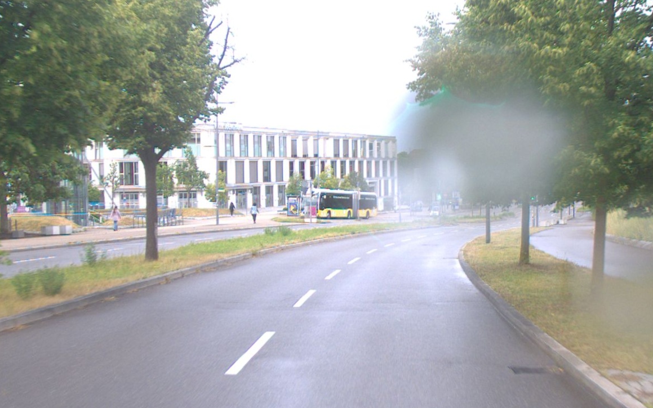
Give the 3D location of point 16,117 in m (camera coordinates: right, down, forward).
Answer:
(-4.36, -1.16, 13.15)

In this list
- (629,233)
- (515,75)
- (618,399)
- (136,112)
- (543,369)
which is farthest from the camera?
(629,233)

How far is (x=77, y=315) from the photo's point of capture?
13293 millimetres

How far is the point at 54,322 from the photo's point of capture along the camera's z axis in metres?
12.5

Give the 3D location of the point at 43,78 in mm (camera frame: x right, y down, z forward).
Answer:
(-4203, -1776, 13850)

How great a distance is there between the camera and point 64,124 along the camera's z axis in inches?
539

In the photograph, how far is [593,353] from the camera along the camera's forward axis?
9.28 m

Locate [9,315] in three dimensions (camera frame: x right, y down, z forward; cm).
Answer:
(-411, 139, 1210)

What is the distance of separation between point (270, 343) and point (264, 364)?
1.58 metres

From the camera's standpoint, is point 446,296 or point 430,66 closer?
point 446,296

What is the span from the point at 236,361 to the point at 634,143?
5.96 metres

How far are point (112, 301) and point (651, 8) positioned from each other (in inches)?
380

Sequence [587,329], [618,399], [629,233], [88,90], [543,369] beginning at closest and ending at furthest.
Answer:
1. [618,399]
2. [543,369]
3. [587,329]
4. [88,90]
5. [629,233]

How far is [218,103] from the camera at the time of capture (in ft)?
79.8

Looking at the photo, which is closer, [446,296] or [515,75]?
[515,75]

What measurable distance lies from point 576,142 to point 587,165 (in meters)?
1.63

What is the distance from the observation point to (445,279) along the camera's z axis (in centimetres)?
2079

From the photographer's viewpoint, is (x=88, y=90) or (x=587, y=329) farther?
(x=88, y=90)

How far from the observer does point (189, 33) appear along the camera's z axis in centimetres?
2329

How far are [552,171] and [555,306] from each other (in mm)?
2005

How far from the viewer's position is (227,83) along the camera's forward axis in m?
24.8

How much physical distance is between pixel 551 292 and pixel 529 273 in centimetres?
455

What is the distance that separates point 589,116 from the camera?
13059 millimetres
